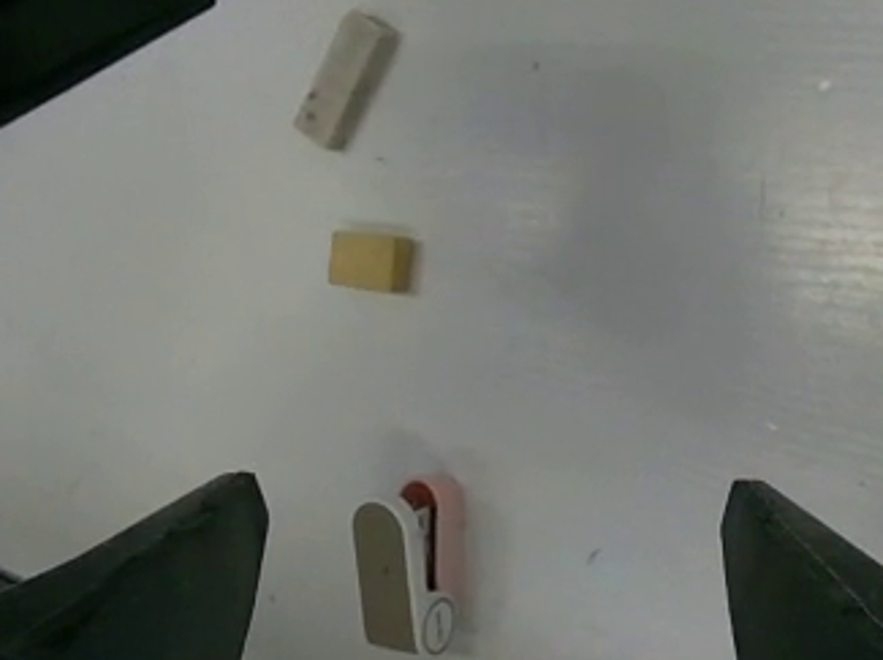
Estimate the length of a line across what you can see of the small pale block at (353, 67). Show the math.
Actual size ≈ 5.5 cm
Endpoints: (318, 142), (376, 19)
Size in the image = √((376 - 318)² + (142 - 19)²) = 136 px
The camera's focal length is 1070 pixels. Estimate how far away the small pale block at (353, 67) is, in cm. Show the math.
Depth = focal length × actual size / size in the image = 1070 × 5.5 / 136 = 43.3 cm
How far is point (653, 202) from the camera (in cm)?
36.8
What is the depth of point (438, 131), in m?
0.415
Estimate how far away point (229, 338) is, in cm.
47.5
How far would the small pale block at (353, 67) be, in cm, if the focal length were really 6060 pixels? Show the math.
Depth = focal length × actual size / size in the image = 6060 × 5.5 / 136 = 245.1 cm
